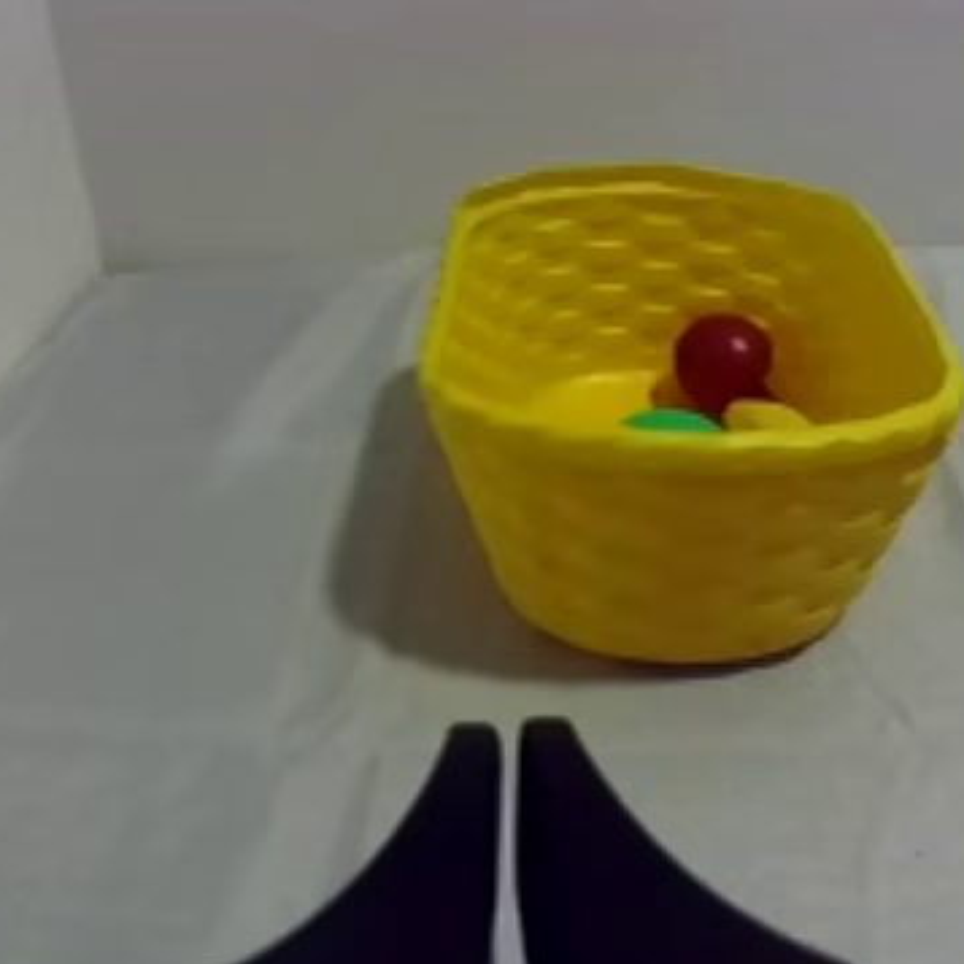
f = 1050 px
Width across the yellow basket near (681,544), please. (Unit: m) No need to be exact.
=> About 0.17 m, judging by the image.
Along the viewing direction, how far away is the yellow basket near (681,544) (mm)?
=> Approximately 317 mm.
